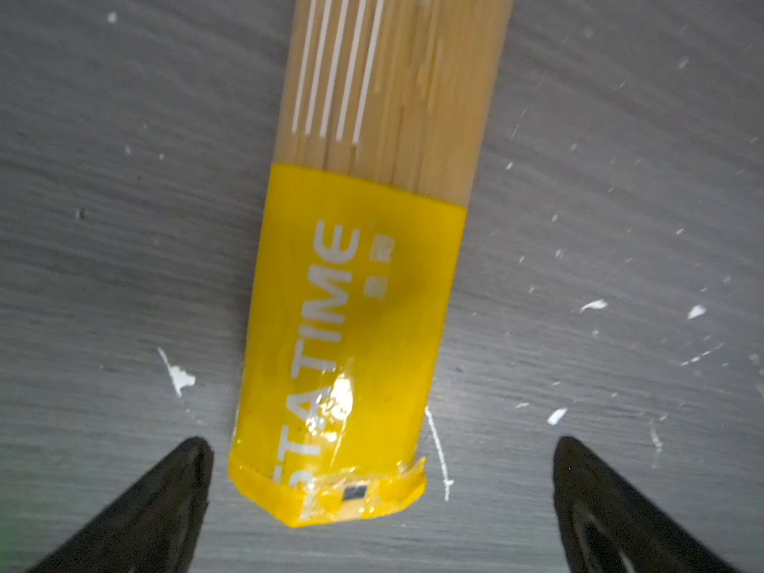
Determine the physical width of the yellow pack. 0.076 meters
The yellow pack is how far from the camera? 0.126 meters
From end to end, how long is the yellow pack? 0.118 meters
